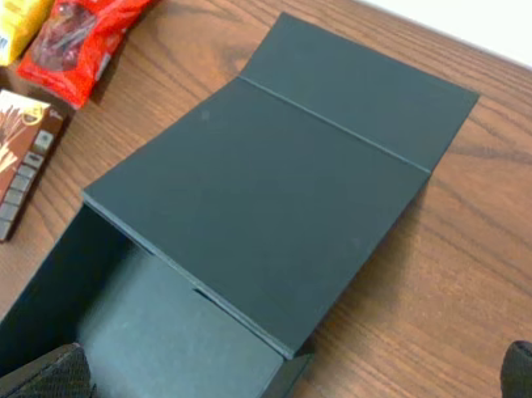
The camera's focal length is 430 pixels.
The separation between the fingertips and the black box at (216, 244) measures 0.21 m.
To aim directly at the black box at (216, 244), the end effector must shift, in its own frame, down.
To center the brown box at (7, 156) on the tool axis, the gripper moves 0.28 m to the left and 0.04 m down.
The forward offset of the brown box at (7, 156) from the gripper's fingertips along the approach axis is 0.33 m.
